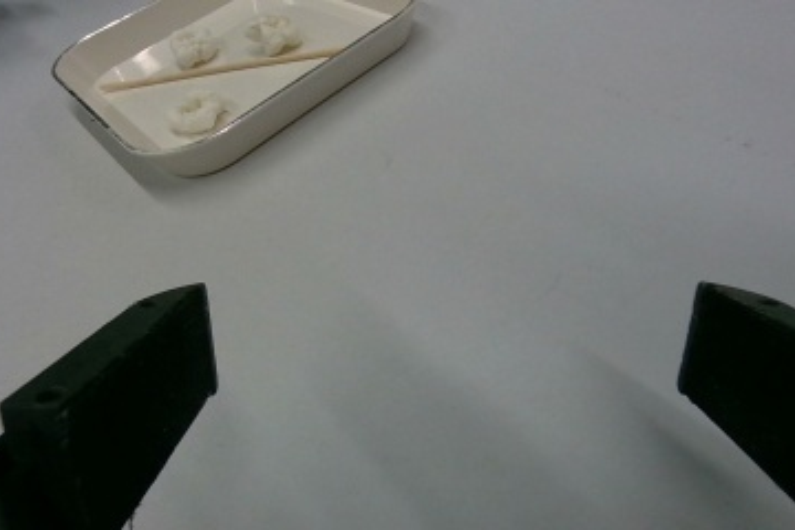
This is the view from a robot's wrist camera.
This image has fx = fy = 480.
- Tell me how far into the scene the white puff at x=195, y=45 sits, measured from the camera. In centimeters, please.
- 23.9cm.
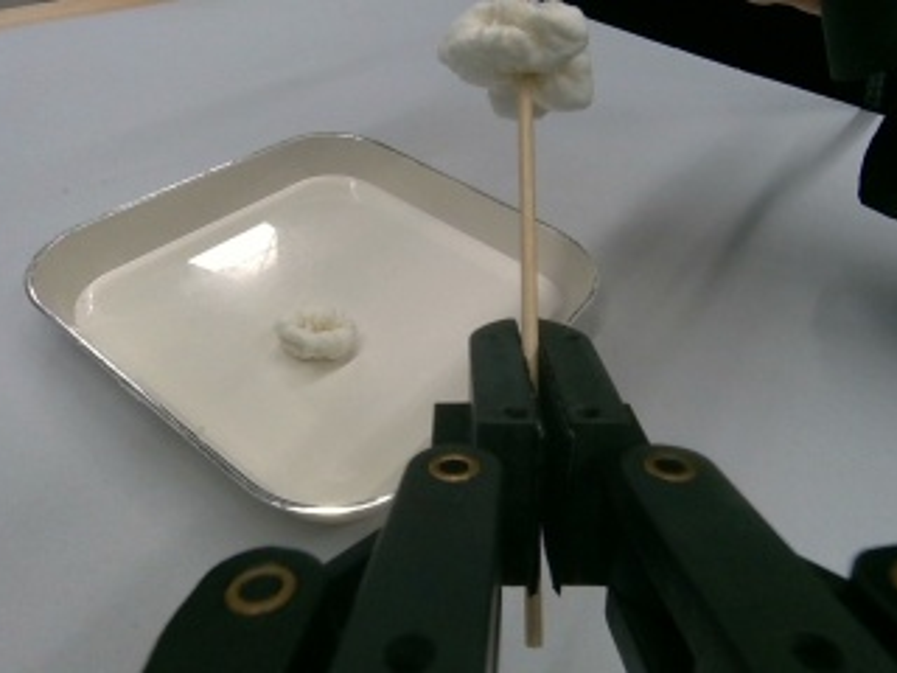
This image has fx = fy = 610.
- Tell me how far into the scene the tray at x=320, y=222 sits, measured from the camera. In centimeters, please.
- 25.1cm.
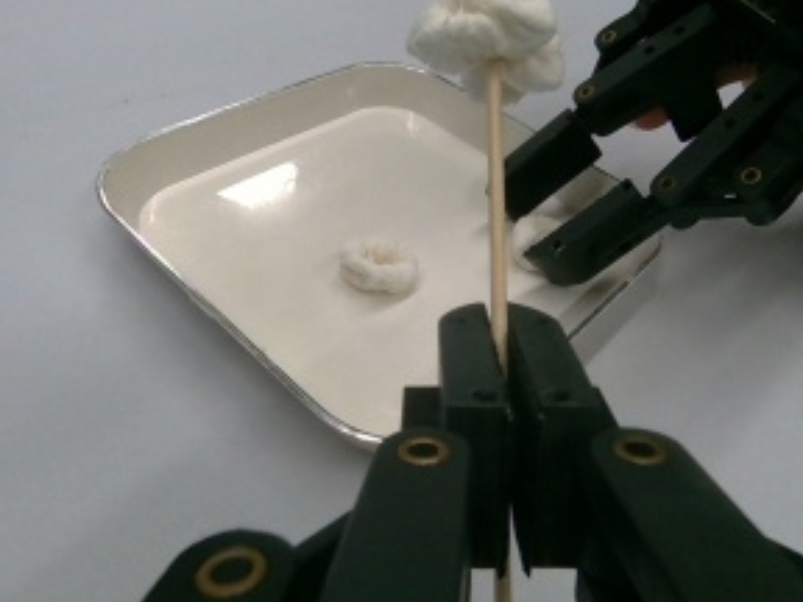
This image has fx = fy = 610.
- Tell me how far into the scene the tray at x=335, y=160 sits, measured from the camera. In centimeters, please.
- 23.9cm.
